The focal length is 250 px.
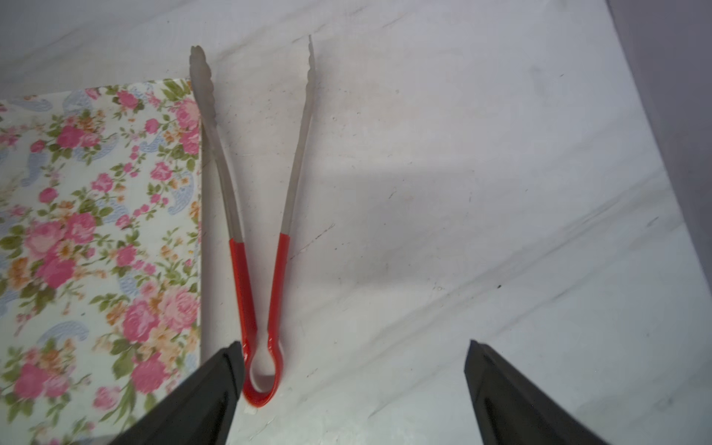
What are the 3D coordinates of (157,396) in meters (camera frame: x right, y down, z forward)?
(-0.152, 0.131, 0.196)

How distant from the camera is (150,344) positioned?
204 millimetres

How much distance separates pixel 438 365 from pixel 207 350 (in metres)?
0.191

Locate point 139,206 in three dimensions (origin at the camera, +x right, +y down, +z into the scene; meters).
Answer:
(-0.196, -0.010, 0.231)

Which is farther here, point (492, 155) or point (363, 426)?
point (492, 155)

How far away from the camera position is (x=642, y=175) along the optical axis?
247mm

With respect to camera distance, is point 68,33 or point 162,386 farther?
point 68,33

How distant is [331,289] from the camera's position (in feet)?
0.718

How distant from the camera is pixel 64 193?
23.4 cm

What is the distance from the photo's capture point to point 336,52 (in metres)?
0.279

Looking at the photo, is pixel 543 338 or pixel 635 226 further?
pixel 635 226

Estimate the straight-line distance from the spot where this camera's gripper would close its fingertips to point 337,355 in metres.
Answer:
0.125

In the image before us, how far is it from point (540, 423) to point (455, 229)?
0.592ft

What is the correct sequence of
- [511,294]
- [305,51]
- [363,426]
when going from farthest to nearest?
1. [305,51]
2. [511,294]
3. [363,426]

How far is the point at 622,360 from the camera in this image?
20.7cm

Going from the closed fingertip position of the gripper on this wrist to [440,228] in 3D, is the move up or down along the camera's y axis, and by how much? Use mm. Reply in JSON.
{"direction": "up", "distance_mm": 42}

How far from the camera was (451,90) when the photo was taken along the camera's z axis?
26.8 centimetres

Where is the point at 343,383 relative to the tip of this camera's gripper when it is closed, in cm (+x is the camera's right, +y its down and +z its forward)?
(-0.7, 7.4, 10.6)

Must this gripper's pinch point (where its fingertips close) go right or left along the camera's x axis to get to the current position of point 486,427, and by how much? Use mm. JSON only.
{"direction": "right", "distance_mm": 45}

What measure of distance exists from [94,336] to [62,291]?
4.8 centimetres

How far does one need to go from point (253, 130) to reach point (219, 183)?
0.060m

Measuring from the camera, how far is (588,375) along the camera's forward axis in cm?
20.5

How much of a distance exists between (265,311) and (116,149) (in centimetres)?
21.2

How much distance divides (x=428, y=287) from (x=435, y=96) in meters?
0.185

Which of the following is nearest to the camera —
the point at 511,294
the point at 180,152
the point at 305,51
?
the point at 511,294

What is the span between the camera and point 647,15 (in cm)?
29.7

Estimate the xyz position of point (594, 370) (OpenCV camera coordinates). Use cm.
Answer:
(20.0, 11.7, 20.5)
